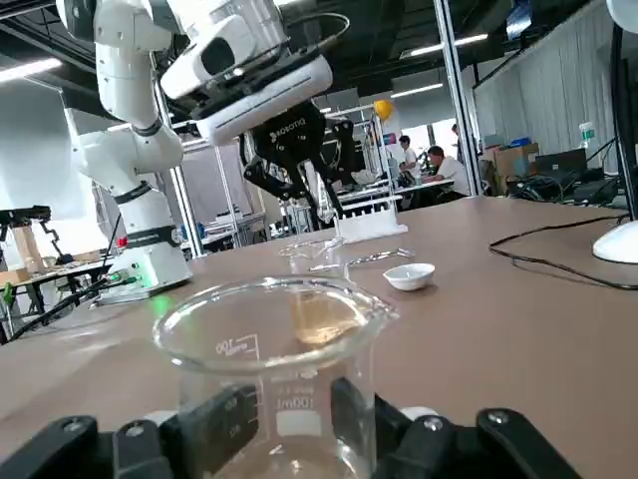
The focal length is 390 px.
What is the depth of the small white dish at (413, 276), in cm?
49.8
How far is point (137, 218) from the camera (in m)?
0.901
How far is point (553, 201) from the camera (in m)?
1.021
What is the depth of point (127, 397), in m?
0.376
